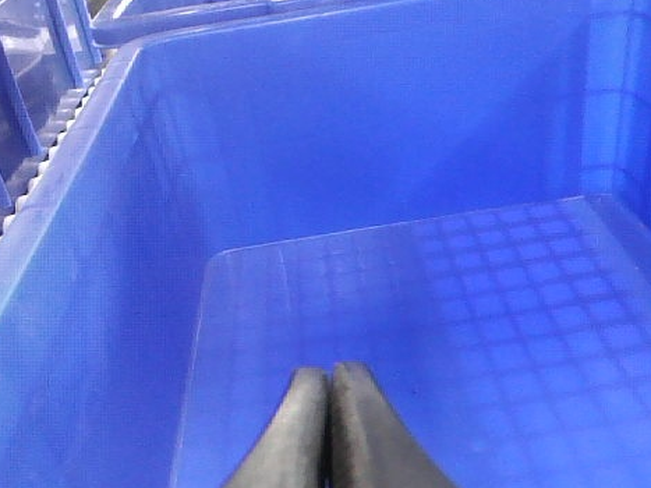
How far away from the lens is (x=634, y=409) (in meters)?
0.34

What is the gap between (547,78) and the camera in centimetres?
44.2

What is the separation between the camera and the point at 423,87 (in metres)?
0.44

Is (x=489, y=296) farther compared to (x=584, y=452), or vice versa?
(x=489, y=296)

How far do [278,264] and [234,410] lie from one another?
13.2 cm

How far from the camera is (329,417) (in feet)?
0.34

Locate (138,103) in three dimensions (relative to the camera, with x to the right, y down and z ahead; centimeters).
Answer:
(-10.4, -7.8, 38.4)

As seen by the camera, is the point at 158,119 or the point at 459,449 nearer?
the point at 459,449

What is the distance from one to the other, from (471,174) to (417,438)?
0.683 ft

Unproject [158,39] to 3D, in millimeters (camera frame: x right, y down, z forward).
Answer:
(-100, -122, 410)

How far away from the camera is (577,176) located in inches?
18.93

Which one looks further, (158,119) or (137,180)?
(158,119)

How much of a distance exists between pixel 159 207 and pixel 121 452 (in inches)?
5.99

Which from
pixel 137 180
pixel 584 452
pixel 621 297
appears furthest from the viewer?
pixel 621 297

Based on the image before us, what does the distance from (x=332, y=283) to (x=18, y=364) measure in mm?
263

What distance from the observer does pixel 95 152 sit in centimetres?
30.0

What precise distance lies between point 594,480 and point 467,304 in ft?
0.44

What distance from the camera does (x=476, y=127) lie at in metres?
0.46

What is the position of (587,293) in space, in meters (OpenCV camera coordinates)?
(0.156, 0.030, 0.412)

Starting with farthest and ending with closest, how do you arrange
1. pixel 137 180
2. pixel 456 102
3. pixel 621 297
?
pixel 456 102, pixel 621 297, pixel 137 180

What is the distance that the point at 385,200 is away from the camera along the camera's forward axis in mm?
485

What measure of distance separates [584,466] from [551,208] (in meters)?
0.22

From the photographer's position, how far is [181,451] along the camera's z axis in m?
0.35
